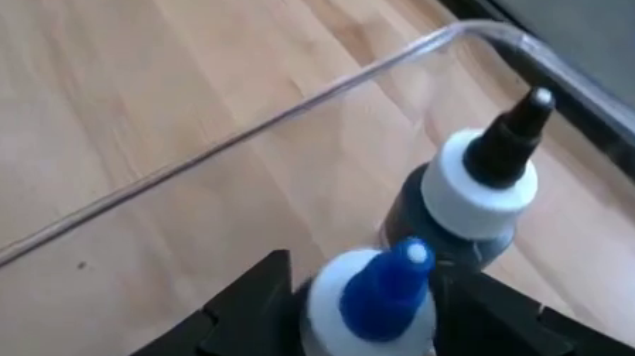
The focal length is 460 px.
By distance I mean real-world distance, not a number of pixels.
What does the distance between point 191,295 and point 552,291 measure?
16.3 cm

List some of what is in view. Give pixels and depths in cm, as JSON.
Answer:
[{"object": "black-tipped bottle", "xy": [482, 188], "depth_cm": 11.2}, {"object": "white shoulder", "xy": [340, 348], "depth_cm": 8.6}]

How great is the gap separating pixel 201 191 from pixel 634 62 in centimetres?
218.0

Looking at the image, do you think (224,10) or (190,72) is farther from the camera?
(224,10)

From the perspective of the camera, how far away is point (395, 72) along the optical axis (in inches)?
11.10

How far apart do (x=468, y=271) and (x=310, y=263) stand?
0.117 meters

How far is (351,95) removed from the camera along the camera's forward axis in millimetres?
265

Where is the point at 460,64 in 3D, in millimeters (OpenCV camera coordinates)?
(92, -73, 296)

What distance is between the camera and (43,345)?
6.53 inches

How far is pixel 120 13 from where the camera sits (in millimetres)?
275

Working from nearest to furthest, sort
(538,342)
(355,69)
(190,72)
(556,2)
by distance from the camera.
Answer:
(538,342)
(190,72)
(355,69)
(556,2)

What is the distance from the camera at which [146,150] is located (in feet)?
0.728

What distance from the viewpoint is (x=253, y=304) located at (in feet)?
0.247

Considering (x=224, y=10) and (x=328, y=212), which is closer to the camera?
(x=328, y=212)

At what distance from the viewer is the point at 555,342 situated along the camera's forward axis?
0.202ft

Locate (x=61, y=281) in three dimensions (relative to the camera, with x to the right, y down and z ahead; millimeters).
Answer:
(-102, 41, 180)

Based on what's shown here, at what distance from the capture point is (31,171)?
0.676ft

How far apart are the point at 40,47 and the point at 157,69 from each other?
65 millimetres
